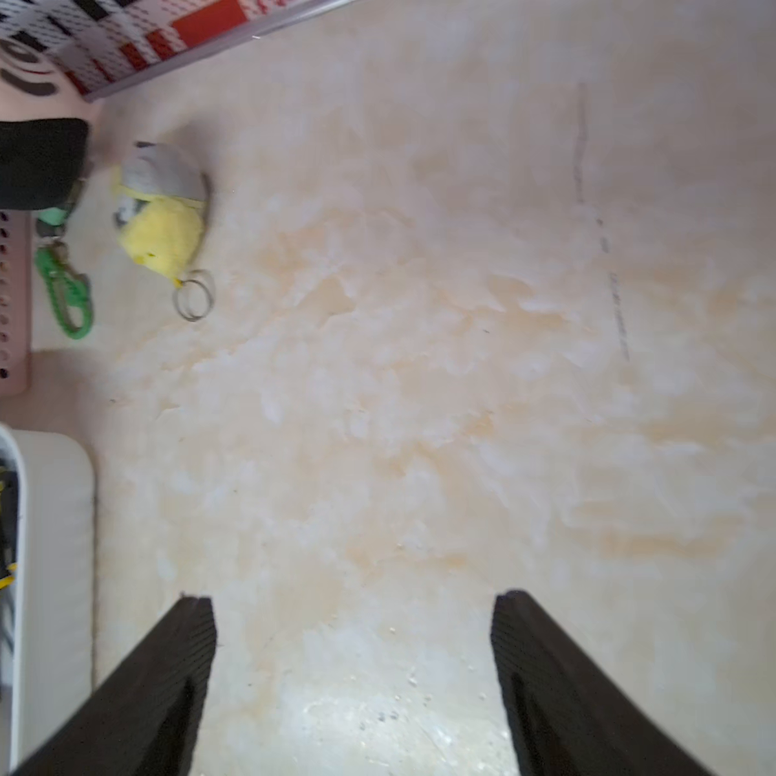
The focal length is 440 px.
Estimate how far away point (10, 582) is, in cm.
35.7
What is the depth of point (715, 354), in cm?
21.0
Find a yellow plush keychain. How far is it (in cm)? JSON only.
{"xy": [160, 184], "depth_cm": 28.7}
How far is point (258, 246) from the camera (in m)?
0.31
